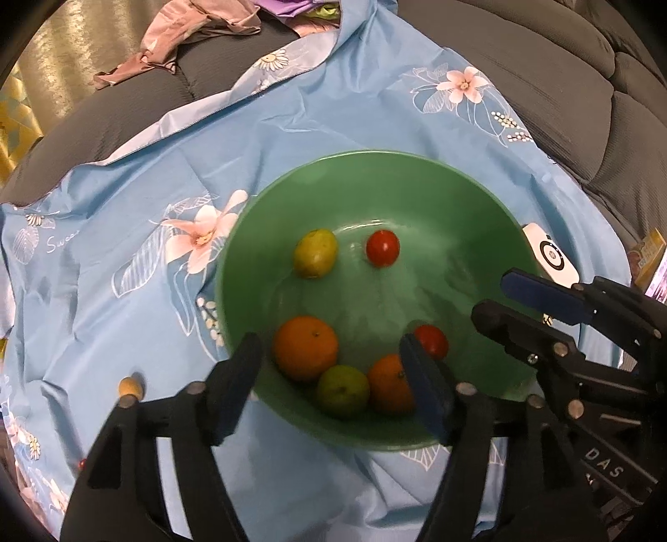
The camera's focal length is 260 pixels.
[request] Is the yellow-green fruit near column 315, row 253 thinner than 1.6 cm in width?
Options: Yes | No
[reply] No
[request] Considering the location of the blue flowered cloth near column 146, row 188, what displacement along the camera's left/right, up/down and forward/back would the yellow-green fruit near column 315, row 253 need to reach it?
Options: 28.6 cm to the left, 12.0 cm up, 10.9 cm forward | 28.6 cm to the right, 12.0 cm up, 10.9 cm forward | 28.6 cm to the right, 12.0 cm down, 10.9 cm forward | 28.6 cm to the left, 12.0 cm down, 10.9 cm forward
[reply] 28.6 cm to the left, 12.0 cm up, 10.9 cm forward
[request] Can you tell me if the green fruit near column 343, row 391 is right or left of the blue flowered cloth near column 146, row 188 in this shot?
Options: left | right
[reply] right
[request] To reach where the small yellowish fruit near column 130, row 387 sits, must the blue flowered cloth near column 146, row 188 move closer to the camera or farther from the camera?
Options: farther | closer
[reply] closer
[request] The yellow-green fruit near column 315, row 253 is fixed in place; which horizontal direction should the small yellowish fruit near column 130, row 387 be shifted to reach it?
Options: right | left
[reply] right
